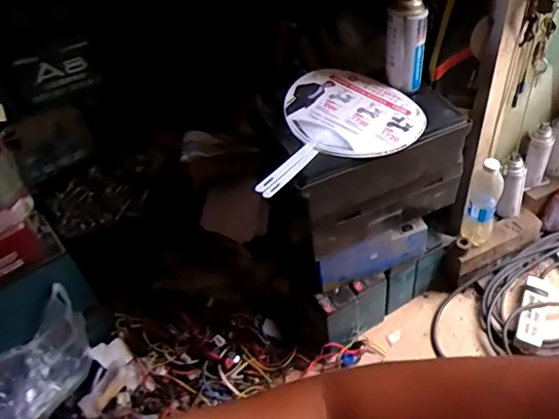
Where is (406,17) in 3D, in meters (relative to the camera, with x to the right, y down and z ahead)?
(0.203, -0.306, 0.752)

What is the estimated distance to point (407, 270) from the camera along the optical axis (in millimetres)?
1045

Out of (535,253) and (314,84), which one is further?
(535,253)

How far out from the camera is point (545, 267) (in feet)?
3.691

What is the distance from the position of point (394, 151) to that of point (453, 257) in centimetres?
43.4

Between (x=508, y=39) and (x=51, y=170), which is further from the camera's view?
(x=51, y=170)

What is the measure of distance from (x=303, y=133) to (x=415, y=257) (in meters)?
0.388

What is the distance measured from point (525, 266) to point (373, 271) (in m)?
0.430

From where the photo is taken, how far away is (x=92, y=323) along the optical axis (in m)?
1.086

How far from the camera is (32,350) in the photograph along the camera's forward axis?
3.212 feet

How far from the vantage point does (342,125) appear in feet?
2.559

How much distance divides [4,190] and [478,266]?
0.906 metres

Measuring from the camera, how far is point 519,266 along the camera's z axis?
111.1cm

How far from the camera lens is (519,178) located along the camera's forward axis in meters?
1.033

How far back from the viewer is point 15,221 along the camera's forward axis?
0.779 metres

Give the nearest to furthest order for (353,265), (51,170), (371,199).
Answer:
(371,199)
(353,265)
(51,170)

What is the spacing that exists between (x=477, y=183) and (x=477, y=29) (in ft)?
1.038

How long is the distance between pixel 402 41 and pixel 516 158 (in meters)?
0.436

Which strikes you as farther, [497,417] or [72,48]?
[72,48]

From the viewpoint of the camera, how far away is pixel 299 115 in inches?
31.38

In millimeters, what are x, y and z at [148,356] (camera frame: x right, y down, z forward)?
(-253, 296, 1075)

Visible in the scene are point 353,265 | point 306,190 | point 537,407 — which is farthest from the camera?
point 353,265

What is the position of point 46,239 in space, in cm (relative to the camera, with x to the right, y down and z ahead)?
(-38.0, 4.9, 92.6)
